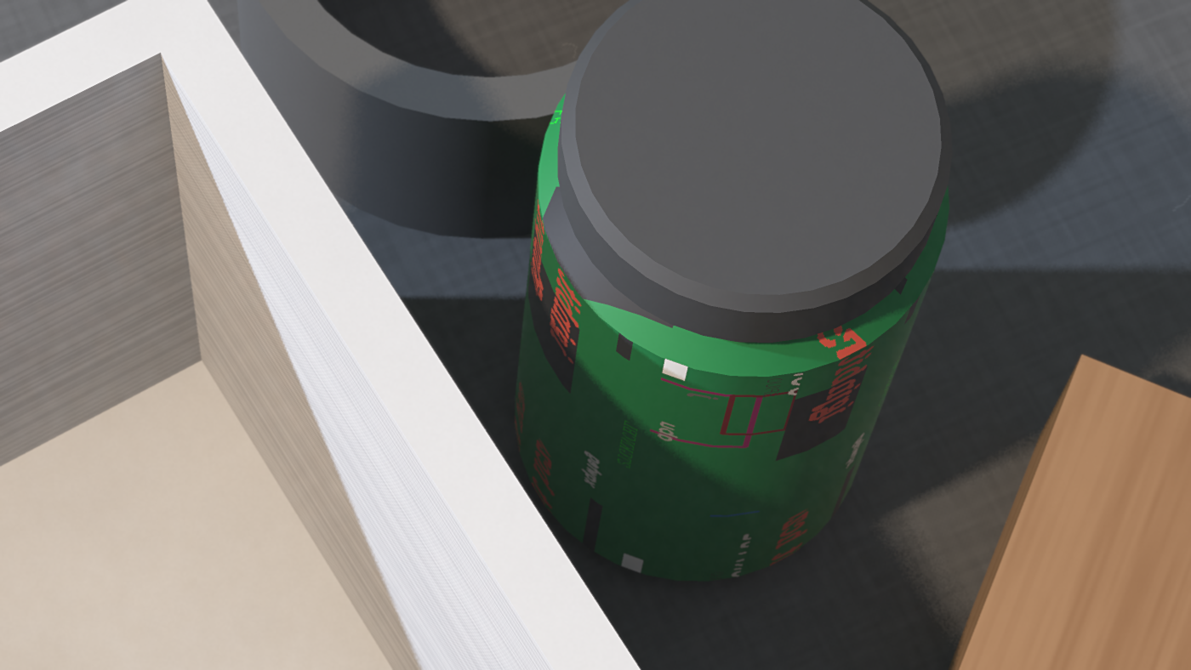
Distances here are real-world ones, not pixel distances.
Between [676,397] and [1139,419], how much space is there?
0.331 feet

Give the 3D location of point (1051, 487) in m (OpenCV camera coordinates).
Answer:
(0.079, 0.026, 0.536)

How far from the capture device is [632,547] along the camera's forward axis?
54.9 centimetres

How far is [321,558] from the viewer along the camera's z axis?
0.559 m

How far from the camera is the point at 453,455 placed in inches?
17.45

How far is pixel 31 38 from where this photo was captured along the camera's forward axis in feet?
1.974

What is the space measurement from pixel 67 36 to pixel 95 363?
0.315ft

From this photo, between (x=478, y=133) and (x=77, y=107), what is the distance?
102 millimetres

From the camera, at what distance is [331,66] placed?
549 millimetres

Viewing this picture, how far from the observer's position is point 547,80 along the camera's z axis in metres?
0.551

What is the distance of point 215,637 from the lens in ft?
1.811

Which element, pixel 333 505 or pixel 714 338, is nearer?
pixel 714 338

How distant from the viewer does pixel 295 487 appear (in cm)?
54.9

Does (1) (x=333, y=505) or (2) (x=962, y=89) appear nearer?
(1) (x=333, y=505)

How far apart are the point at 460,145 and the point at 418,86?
0.047ft

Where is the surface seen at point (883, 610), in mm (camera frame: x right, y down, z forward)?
(52, 50, 565)

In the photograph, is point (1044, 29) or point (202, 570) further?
point (1044, 29)

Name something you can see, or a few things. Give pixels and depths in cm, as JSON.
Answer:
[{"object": "jar", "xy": [725, 275], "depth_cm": 45.7}]
